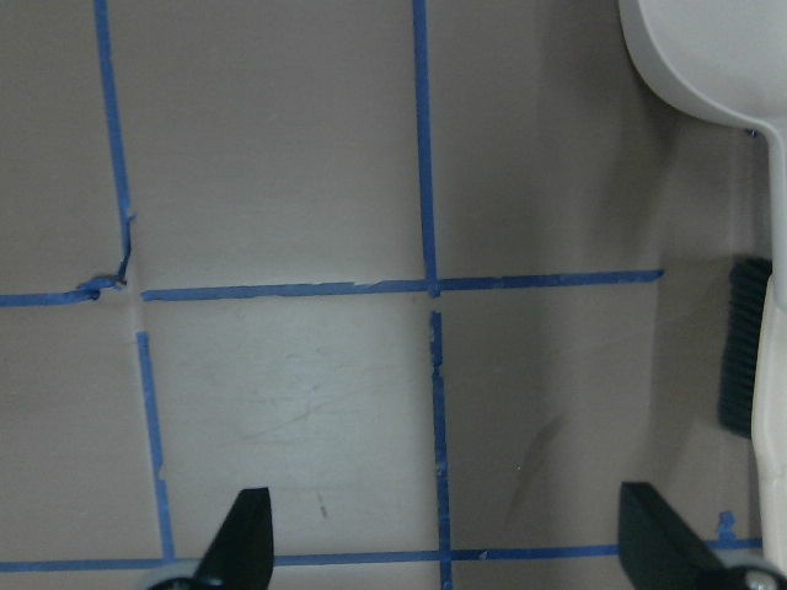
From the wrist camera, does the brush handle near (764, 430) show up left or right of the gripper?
right

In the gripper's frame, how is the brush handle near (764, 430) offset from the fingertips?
right by 0.263m / down by 0.074m / forward by 0.265m

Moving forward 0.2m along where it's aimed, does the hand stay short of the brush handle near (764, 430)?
yes

